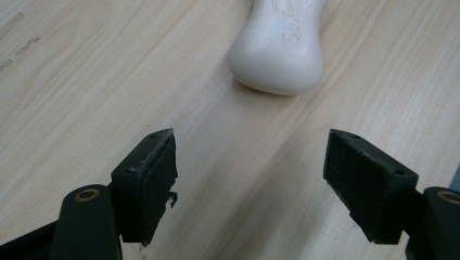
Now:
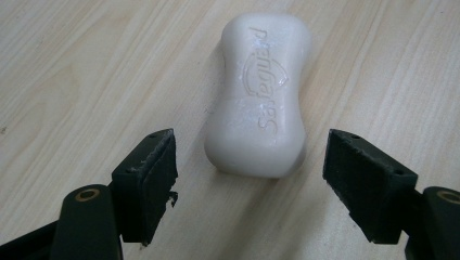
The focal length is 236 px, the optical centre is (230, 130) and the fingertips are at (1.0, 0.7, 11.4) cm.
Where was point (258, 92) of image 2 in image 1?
[284, 11]
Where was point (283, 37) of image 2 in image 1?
out of view
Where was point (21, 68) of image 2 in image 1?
out of view
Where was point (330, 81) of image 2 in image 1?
[346, 28]
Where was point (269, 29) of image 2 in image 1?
out of view
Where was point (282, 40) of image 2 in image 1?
out of view
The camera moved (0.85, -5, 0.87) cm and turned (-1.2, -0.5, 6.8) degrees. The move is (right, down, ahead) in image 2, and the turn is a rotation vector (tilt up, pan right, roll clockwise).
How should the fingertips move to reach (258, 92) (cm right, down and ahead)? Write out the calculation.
Match in image 1: (284, 11)
Lens distortion: small
Without the rotation = (284, 11) rotated by (1.2, 0.5, -6.8) degrees = (272, -1)
Parallax in y = -1 - 92 = -93 px
Pixels from centre = -1 - 130 = -131 px
Depth = (focal length × move down - pixels from centre × move ahead) / parallax = (236 × (-5) - (-131) × 0.87) / (-93) = (-1180 - (-113.97)) / (-93) = -1066.03 / (-93) = 11.5 cm
Right of the camera = (x - centre x) × depth / focal length = (258 - 230) × 11.5 / 236 = 1.4 cm
Down from the camera = (y - centre y) × depth / focal length = (92 - 130) × 11.5 / 236 = -1.9 cm
From the fingertips = (right, down, depth) - fingertips = (1.4, -1.9, 11.5) - (1.0, 0.7, 11.4) = (0.4, -2.6, 0.1) cm
Is that point where the fingertips would close? no
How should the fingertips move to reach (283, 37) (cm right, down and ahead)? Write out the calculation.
Match in image 1: out of view, so can't triangulate
Depth by eye ≈ 12.2 cm
Right of the camera = (x - centre x) × depth / focal length = (283 - 230) × 12.2 / 236 = 2.7 cm
Down from the camera = (y - centre y) × depth / focal length = (37 - 130) × 12.2 / 236 = -4.8 cm
From the fingertips = (right, down, depth) - fingertips = (2.7, -4.8, 12.2) - (1.0, 0.7, 11.4) = (1.7, -5.5, 0.8) cm
Is that point where the fingertips would close? no
